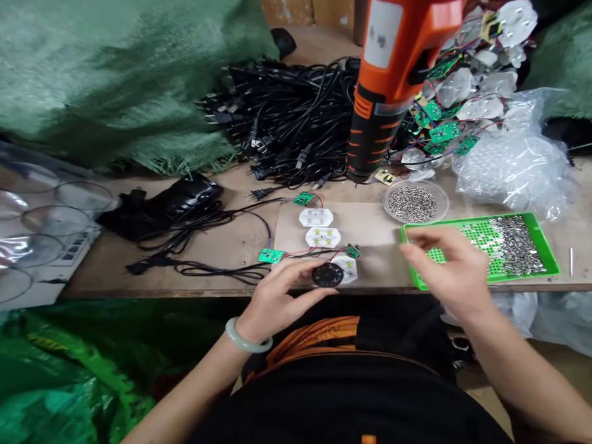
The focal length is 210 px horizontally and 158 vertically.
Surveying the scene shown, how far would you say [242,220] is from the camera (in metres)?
0.44

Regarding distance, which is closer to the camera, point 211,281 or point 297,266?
point 297,266

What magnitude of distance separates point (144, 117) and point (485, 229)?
0.60m

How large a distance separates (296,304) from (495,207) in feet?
1.44

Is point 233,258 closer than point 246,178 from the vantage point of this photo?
Yes

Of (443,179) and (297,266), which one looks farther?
(443,179)

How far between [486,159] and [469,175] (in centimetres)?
4.0

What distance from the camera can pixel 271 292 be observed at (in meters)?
0.27

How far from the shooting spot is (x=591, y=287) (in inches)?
9.82

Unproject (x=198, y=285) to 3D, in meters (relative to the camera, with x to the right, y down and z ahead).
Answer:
(-0.168, 0.153, 0.421)

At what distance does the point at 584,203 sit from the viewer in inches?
11.39

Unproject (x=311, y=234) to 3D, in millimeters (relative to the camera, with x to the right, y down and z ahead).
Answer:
(29, 30, 361)

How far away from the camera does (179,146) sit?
1.354 feet

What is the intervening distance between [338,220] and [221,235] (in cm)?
22.7

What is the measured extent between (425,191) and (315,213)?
0.21 metres

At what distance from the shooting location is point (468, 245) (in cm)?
17.1

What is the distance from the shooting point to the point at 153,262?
1.437 feet

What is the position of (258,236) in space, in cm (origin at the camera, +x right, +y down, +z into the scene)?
(-6.6, 3.6, 41.9)

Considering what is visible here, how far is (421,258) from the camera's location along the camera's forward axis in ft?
0.62

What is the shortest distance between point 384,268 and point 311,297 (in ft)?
0.50

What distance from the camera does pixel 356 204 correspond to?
0.39 m
